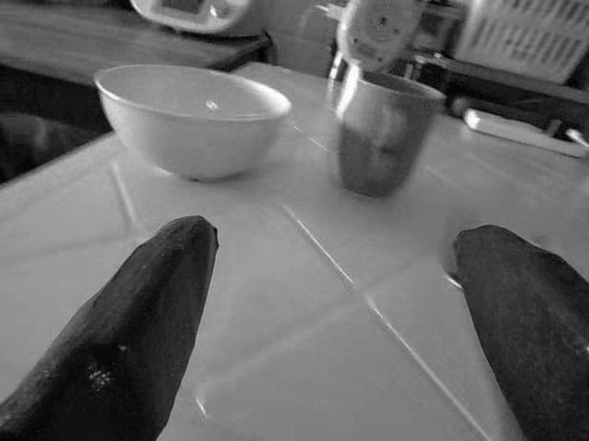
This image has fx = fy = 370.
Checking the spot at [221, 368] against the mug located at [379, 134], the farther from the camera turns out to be the mug located at [379, 134].
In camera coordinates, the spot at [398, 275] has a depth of 22.4 centimetres.
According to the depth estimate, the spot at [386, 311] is 19.4 centimetres from the camera.
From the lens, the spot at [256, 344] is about 16.1 centimetres away.
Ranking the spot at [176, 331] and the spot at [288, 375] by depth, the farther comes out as the spot at [288, 375].
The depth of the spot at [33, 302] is 15.7 centimetres.
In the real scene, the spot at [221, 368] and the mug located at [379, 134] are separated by 19.3 centimetres, point to point.
